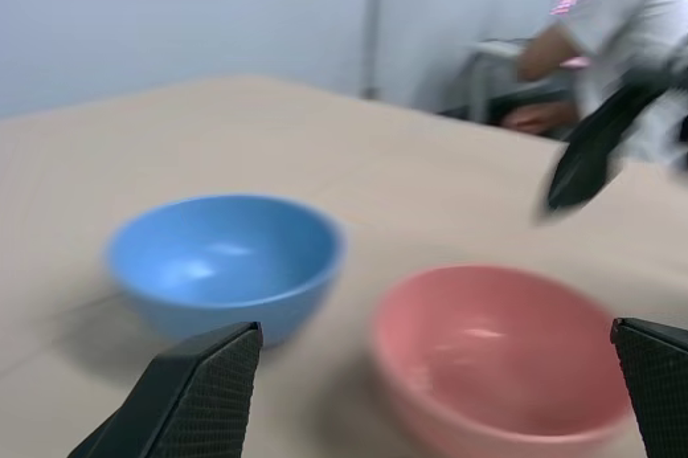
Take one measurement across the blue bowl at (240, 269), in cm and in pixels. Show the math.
Real size ≈ 12.9 cm
Edges: (106, 260), (333, 276)
Size in the image = √((333 − 106)² + (276 − 260)²) = 228 px
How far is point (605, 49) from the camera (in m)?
1.021
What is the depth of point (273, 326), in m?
0.280
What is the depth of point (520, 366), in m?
0.295
